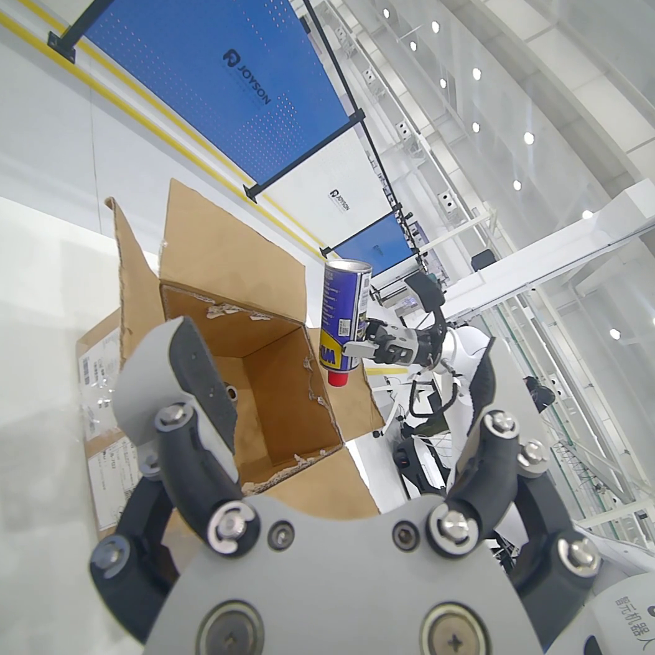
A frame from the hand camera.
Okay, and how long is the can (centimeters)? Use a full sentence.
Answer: Judging from the image, the can is about 19.1 cm long.
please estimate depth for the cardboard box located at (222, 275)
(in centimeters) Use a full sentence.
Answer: The cardboard box located at (222, 275) sits 38.7 cm from the camera.
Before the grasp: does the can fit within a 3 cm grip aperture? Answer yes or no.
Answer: No.
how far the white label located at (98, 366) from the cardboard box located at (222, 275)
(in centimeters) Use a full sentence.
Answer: The white label located at (98, 366) and the cardboard box located at (222, 275) sit about 17.6 cm from each other.
